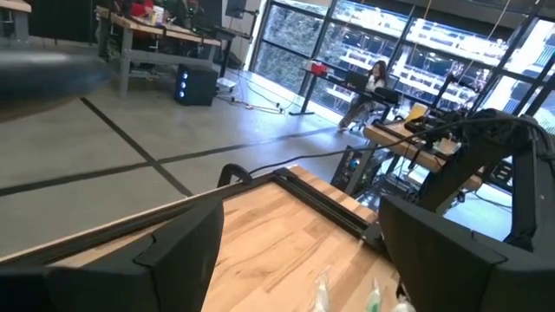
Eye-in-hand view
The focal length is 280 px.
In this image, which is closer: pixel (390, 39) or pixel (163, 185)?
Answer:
pixel (163, 185)
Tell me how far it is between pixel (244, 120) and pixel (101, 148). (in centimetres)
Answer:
203 cm
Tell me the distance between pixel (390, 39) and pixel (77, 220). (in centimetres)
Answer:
463 cm
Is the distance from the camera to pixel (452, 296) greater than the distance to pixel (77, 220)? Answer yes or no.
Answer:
no
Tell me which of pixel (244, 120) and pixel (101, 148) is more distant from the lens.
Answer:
pixel (244, 120)
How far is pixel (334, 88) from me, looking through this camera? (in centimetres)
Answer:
511 cm
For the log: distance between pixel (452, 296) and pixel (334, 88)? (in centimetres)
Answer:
530 cm
